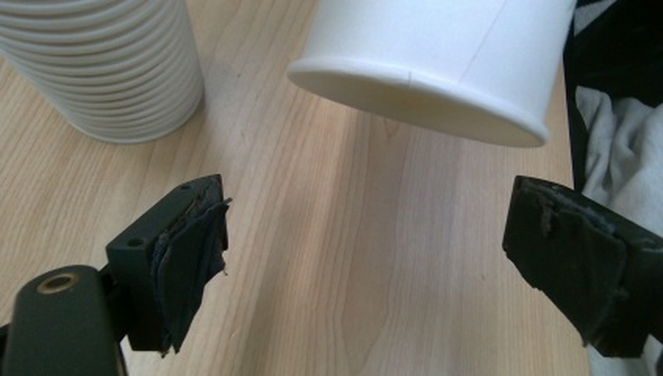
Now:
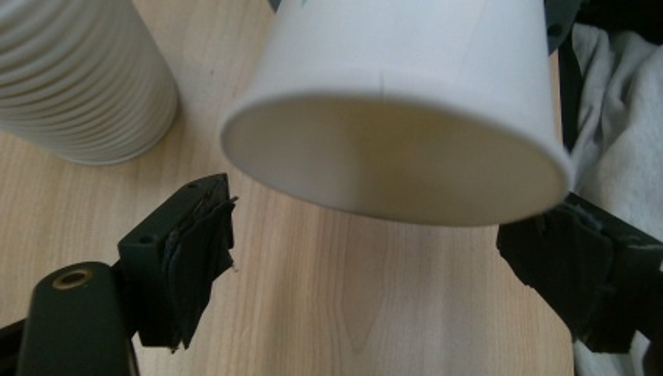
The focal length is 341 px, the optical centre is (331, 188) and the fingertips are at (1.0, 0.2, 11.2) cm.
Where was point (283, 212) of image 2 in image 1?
[291, 212]
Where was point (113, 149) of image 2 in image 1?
[132, 130]
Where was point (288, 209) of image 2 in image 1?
[296, 209]
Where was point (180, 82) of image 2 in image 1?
[207, 80]
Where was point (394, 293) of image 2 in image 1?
[399, 315]
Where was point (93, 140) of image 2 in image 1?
[114, 118]
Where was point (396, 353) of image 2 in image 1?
out of view
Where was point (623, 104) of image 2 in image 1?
[632, 151]
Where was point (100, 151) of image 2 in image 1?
[119, 129]
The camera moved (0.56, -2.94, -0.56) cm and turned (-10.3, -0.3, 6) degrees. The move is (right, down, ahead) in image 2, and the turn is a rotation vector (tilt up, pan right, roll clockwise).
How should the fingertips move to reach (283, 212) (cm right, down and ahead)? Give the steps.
In image 1: (291, 212)
Lens distortion: small
With the camera's turn undone = (291, 212) rotated by (10.3, 0.3, -6) degrees = (292, 155)
Parallax in y = 155 − 212 = -57 px
Pixels from centre = 155 − 188 = -33 px
Depth = (focal length × move down − pixels from centre × move ahead) ÷ parallax = (341 × (-2.94) − (-33) × (-0.56)) ÷ (-57) = (-1002.54 − 18.48) ÷ (-57) = -1021.02 ÷ (-57) = 17.9 cm
Right of the camera = (x − centre x) × depth ÷ focal length = (283 − 331) × 17.9 ÷ 341 = -2.5 cm
Down from the camera = (y − centre y) × depth ÷ focal length = (212 − 188) × 17.9 ÷ 341 = 1.3 cm
From the fingertips = (right, down, depth) − fingertips = (-2.5, 1.3, 17.9) − (1.0, 0.2, 11.2) = (-3.5, 1.1, 6.7) cm
Is that point where the fingertips would close? no
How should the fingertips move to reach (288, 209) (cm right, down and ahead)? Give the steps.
In image 1: (296, 209)
Lens distortion: small
With the camera's turn undone = (296, 209) rotated by (10.3, 0.3, -6) degrees = (297, 151)
Parallax in y = 151 − 209 = -58 px
Pixels from centre = 151 − 188 = -37 px
Depth = (focal length × move down − pixels from centre × move ahead) ÷ parallax = (341 × (-2.94) − (-37) × (-0.56)) ÷ (-58) = (-1002.54 − 20.72) ÷ (-58) = -1023.26 ÷ (-58) = 17.6 cm
Right of the camera = (x − centre x) × depth ÷ focal length = (288 − 331) × 17.6 ÷ 341 = -2.2 cm
Down from the camera = (y − centre y) × depth ÷ focal length = (209 − 188) × 17.6 ÷ 341 = 1.1 cm
From the fingertips = (right, down, depth) − fingertips = (-2.2, 1.1, 17.6) − (1.0, 0.2, 11.2) = (-3.2, 0.9, 6.4) cm
Is that point where the fingertips would close? no
